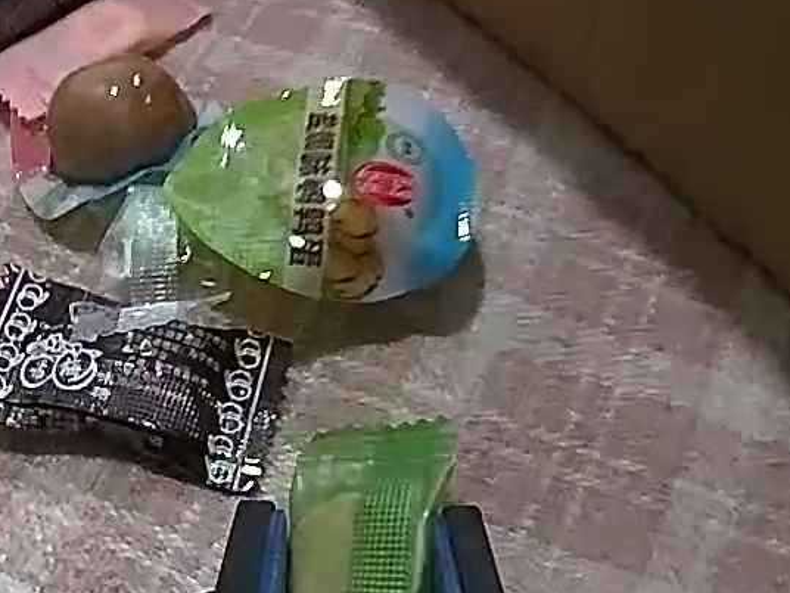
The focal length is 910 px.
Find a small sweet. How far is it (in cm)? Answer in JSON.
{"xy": [115, 117], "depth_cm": 16.0}
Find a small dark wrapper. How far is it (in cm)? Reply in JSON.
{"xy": [189, 397], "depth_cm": 14.1}
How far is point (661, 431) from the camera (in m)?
0.145
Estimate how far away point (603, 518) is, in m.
0.138
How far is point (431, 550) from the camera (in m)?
0.116
